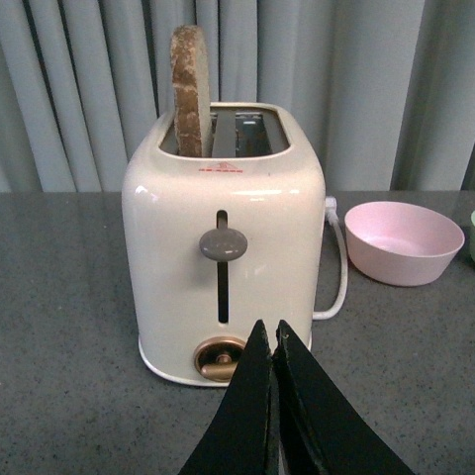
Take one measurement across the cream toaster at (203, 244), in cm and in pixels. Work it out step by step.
Real size ≈ 11.6 cm
Edges: (126, 244), (321, 244)
Size in pixels = 321 - 126 = 195 px
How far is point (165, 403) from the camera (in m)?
0.28
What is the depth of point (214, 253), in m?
0.19
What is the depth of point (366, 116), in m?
0.53
